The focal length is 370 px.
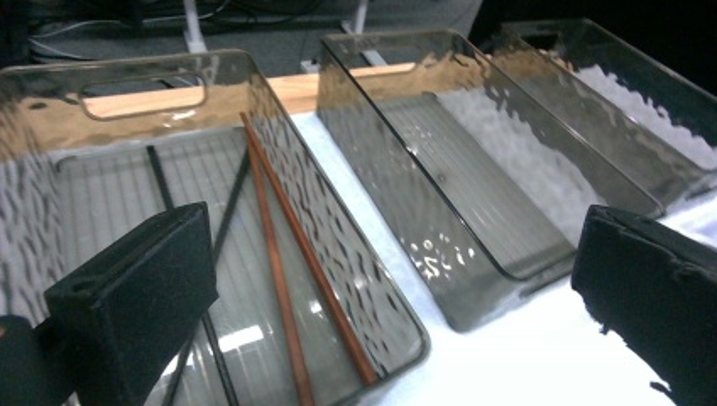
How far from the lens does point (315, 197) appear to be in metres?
0.234

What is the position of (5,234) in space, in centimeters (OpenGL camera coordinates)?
(-16.2, -1.4, -16.7)

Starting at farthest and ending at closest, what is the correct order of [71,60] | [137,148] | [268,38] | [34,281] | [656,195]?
[268,38] > [71,60] > [656,195] > [137,148] > [34,281]

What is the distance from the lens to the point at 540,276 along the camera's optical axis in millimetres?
200

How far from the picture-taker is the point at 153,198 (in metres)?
0.271

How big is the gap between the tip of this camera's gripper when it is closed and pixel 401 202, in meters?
0.154

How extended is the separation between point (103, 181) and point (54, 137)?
1.77 inches

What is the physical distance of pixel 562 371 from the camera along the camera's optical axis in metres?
0.243

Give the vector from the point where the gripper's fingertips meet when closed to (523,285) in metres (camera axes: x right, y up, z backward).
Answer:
(0.079, -0.036, -0.084)

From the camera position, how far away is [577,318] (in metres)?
0.271

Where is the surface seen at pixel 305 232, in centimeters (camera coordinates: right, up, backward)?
(-3.9, -2.1, -26.8)

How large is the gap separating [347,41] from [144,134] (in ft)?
0.631

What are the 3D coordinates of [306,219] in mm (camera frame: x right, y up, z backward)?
(-36, -11, -259)

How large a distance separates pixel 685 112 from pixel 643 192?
0.244m

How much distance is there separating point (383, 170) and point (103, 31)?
1757 millimetres

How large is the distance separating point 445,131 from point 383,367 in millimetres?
262

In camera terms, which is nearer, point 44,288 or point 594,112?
point 44,288

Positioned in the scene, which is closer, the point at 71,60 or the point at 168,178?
the point at 168,178

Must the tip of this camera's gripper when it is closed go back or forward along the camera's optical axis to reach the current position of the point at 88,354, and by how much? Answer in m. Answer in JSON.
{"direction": "back", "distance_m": 0.057}

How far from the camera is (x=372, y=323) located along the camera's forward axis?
207mm

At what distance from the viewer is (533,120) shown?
0.324 metres

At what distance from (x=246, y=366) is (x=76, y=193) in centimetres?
17.9

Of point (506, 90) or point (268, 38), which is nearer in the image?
point (506, 90)

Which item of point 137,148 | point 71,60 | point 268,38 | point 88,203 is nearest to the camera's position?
point 88,203

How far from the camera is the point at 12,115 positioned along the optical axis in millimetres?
224

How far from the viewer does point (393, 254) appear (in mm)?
279

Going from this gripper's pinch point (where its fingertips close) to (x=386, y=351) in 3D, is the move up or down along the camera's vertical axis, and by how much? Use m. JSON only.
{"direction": "down", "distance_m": 0.073}
